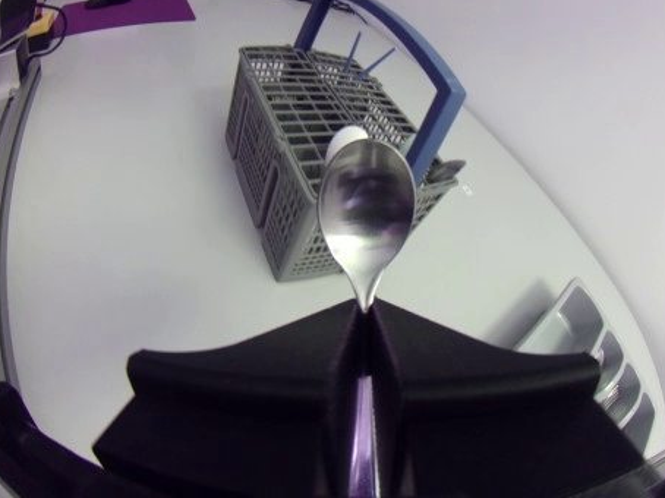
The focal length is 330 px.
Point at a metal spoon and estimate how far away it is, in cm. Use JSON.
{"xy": [368, 188], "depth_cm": 9.3}
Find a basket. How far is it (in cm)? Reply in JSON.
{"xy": [299, 97], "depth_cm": 27.9}
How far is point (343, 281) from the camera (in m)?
0.32
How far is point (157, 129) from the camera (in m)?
0.34
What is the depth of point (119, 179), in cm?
27.7
